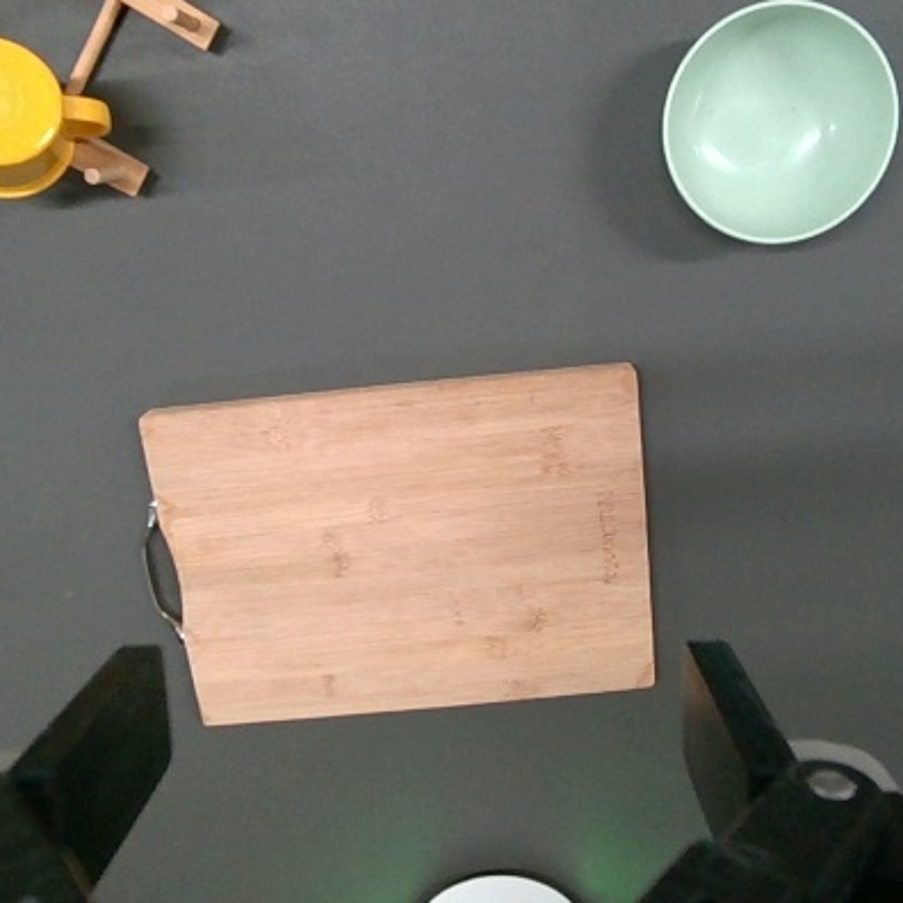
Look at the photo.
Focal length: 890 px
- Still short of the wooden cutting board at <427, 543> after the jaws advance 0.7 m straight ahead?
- Nope.
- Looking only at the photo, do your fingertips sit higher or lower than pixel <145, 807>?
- Higher.
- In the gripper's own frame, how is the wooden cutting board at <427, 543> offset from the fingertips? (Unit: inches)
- Left: 1.1 in / down: 3.8 in / forward: 17.0 in.
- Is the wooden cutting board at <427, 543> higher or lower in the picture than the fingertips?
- Higher.
